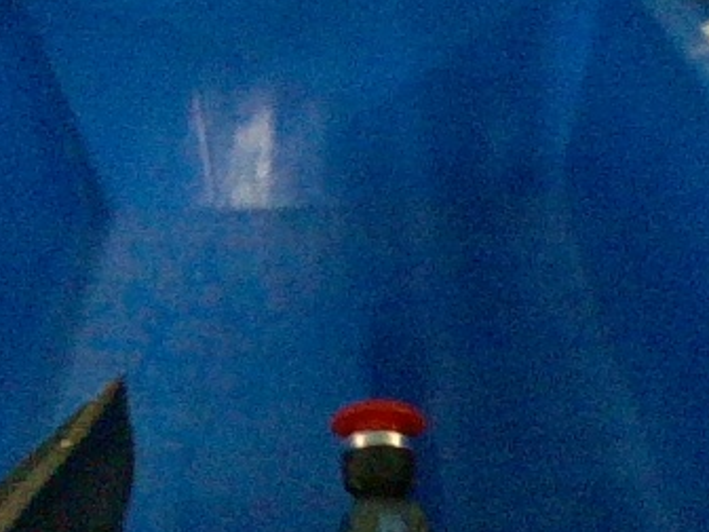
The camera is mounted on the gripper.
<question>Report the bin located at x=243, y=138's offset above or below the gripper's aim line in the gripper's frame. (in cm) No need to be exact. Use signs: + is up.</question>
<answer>-15</answer>
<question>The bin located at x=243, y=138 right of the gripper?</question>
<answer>No.</answer>
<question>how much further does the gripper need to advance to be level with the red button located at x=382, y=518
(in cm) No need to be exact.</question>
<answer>17</answer>
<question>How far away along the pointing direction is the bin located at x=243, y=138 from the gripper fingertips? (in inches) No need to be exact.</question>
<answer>16</answer>
